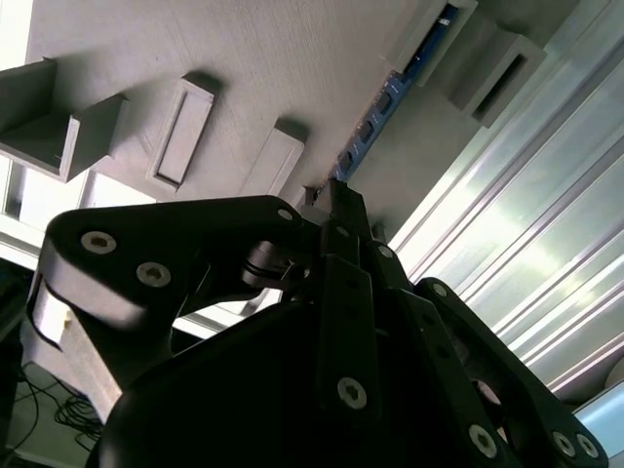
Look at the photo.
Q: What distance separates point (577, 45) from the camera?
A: 6.9 in
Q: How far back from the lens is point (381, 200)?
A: 8.4 in
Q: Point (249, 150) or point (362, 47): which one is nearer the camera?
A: point (362, 47)
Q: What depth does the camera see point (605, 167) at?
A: 8.0 in
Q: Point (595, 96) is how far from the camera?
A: 7.3 in
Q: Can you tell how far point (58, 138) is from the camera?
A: 7.3 in
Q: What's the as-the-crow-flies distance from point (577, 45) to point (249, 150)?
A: 6.4 in
